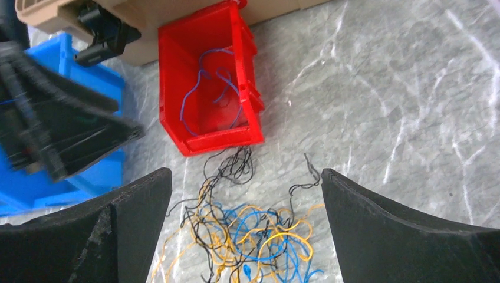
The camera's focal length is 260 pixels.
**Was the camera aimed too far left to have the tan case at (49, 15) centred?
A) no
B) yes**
A

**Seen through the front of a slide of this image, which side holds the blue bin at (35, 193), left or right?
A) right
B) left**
B

